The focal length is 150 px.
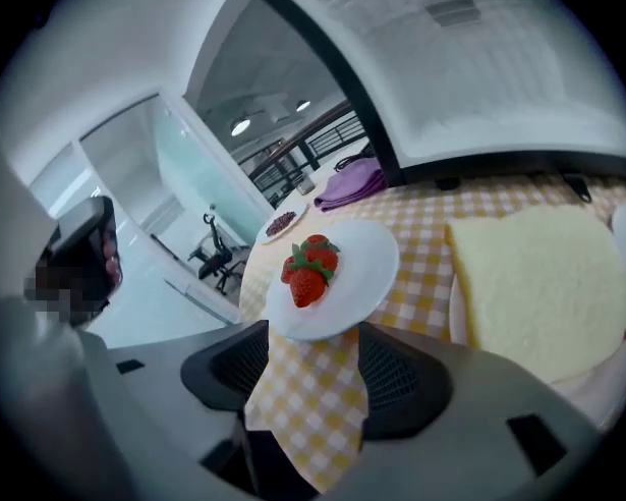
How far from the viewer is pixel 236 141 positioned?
3.08m

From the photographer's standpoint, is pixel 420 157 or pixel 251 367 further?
pixel 420 157

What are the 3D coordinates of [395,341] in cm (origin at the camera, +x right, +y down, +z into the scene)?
(3.9, 4.3, 6.2)

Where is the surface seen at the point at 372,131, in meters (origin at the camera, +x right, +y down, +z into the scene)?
(0.058, -0.117, 0.125)

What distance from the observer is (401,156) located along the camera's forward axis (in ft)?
0.43

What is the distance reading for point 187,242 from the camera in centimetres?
225.9

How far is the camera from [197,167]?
1.36 m

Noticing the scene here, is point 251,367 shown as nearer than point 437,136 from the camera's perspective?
Yes

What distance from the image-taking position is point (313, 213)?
31.4cm

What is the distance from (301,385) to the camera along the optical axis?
0.331 feet

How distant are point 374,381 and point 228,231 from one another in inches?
105.94

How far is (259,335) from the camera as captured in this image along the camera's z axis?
79mm

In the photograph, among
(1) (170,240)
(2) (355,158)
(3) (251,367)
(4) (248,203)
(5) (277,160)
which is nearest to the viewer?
(3) (251,367)

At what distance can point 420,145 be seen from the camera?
0.397 ft

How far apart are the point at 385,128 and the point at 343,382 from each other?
0.22m

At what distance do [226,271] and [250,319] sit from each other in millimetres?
2459

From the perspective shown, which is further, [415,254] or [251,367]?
[415,254]

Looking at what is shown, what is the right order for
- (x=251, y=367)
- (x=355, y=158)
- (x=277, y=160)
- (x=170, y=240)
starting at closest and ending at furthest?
(x=251, y=367) < (x=355, y=158) < (x=277, y=160) < (x=170, y=240)

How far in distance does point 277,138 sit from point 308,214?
16.329ft

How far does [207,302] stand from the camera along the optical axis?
1.14 metres

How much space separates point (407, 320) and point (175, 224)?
3147mm

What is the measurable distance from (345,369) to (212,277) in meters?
2.76

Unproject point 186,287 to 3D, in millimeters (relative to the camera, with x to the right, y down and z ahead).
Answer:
(-1015, 300, 1016)
